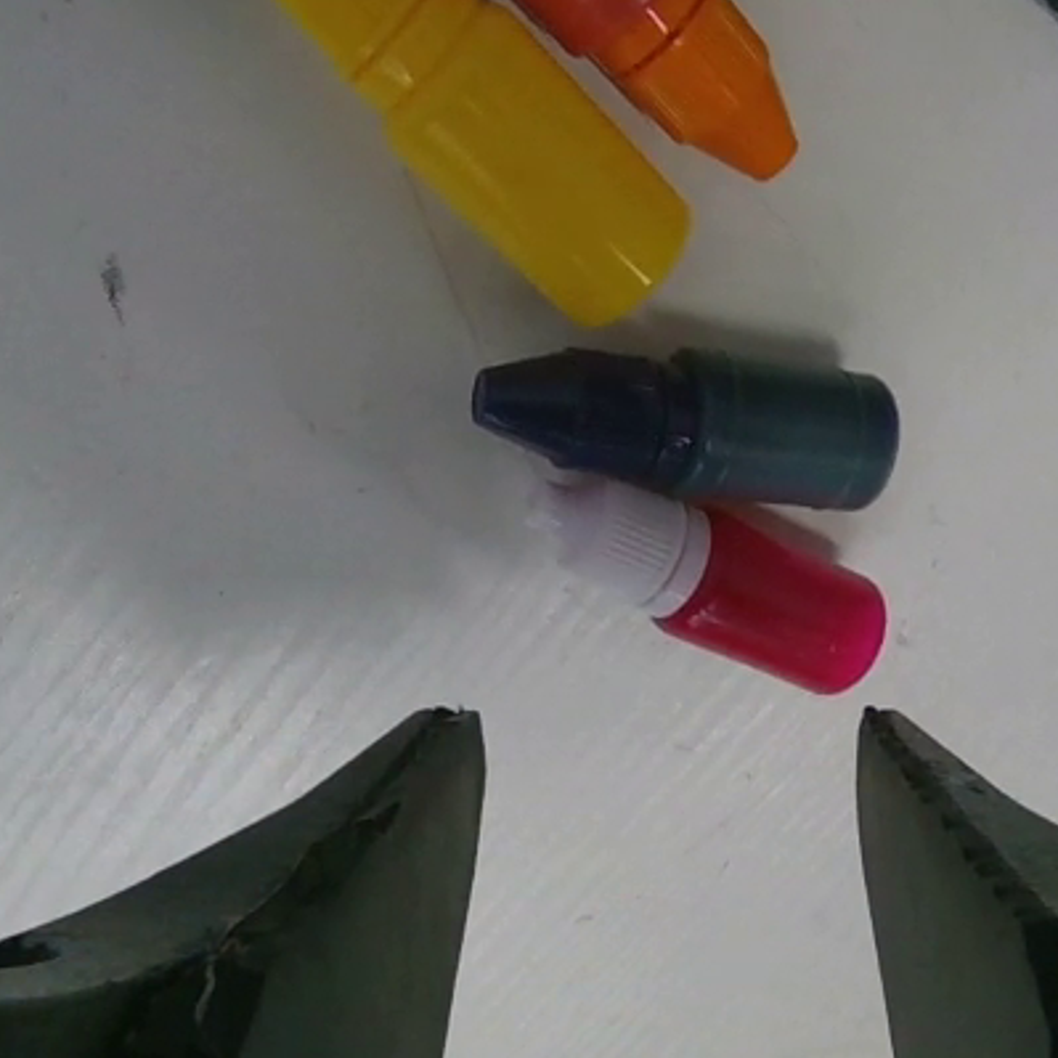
Give me the range from the camera to the orange cap at pixel (690, 62).
a) 0.13 m
b) 0.07 m
c) 0.03 m
d) 0.26 m
Answer: a) 0.13 m
check: width of the orange cap at pixel (690, 62) < 0.031 m?
a) Yes
b) No
Answer: a) Yes
Depth to the ribbed white cap at pixel (635, 539), please.
a) 0.34 m
b) 0.16 m
c) 0.51 m
d) 0.23 m
Answer: b) 0.16 m
